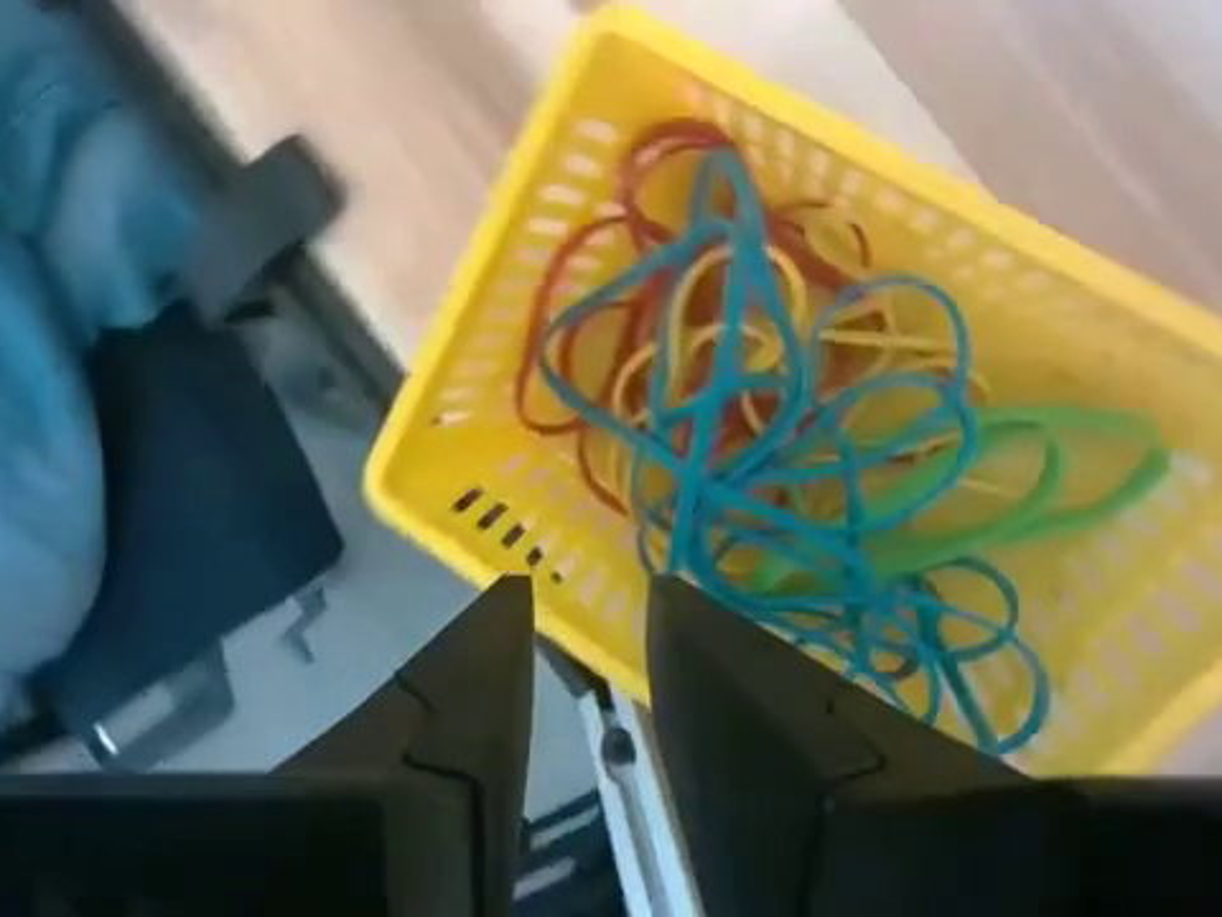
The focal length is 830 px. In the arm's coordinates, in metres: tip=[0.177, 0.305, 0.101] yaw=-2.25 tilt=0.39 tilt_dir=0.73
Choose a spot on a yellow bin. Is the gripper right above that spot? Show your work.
Yellow bin: pixel (1167, 602)
Where the gripper would land: (711, 441)
Gap right in the picture ≈ 0.088 m
Gap up in the picture ≈ -0.019 m
Picture right, in the arm's axes = (cos(yaw), sin(yaw)) = (cos(-2.25), sin(-2.25)) = (-0.628, -0.778)
Picture up, in the arm's axes = (-sin(yaw), cos(yaw)) = (0.778, -0.628)
Move = gap right × picture right + gap up × picture up = 0.088 × (-0.628, -0.778) + (-0.019) × (0.778, -0.628) = (-0.070, -0.057) m
Target = tip + move = (0.177, 0.305) + (-0.070, -0.057) = (0.107, 0.248) m
Distance to move = √((-0.070)² + (-0.057)²) = 0.090 m
Lined up (within 0.02 m)? 0.090 ≥ 0.02, so no
